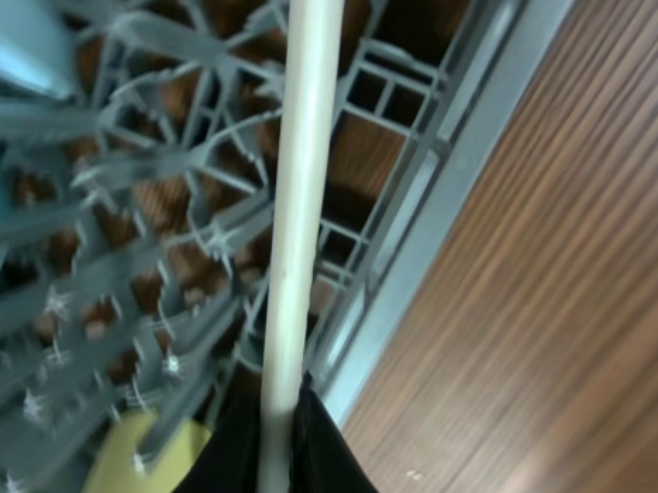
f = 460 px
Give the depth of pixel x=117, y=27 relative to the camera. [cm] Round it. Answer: 13
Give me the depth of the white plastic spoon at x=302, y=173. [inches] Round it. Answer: 3
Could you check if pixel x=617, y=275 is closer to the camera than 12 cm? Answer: no
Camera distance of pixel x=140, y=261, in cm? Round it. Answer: 24
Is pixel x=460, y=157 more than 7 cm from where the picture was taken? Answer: yes
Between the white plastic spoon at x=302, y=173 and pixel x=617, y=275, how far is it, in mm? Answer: 212
